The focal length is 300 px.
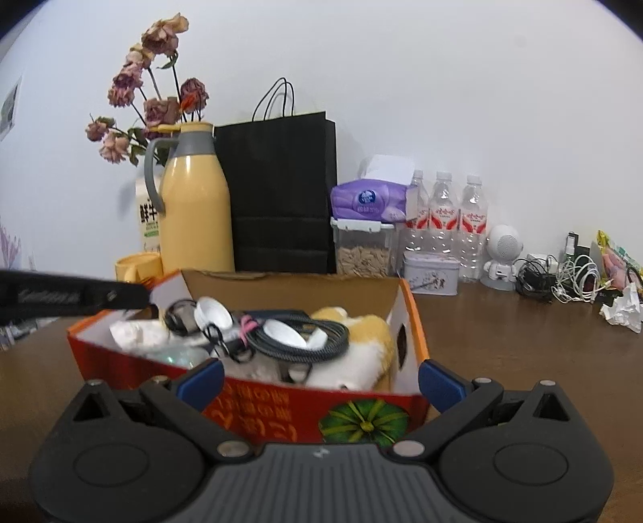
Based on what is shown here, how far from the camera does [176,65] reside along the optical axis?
1.907ft

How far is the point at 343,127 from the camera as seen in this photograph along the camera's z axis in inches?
22.58

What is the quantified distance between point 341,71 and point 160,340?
2.057ft

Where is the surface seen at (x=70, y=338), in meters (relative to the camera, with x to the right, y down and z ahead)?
(-0.245, 0.046, 0.211)

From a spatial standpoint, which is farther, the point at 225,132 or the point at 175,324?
the point at 225,132

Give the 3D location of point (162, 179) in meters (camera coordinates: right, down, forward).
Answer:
(-0.275, -0.192, 0.438)

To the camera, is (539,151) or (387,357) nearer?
(387,357)

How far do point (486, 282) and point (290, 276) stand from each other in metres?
0.43

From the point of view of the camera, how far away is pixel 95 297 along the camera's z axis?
9.2 cm

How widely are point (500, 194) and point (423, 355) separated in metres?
0.53

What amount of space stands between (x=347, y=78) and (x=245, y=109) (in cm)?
24.8

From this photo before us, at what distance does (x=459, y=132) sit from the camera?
521 millimetres

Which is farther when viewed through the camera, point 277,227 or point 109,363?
point 277,227

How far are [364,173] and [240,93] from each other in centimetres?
37.6

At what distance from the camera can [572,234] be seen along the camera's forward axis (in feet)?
1.67

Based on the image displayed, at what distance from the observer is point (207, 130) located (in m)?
0.45

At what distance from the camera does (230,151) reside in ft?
1.80

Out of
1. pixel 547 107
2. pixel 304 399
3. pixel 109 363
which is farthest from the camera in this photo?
pixel 547 107

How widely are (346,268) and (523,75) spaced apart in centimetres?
62.2

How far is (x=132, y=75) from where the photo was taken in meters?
0.37

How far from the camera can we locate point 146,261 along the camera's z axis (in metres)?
0.46

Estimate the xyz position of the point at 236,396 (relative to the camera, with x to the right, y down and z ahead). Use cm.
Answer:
(-5.7, 7.1, 18.5)

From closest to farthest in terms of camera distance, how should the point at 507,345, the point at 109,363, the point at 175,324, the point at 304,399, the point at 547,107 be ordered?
1. the point at 304,399
2. the point at 109,363
3. the point at 175,324
4. the point at 507,345
5. the point at 547,107
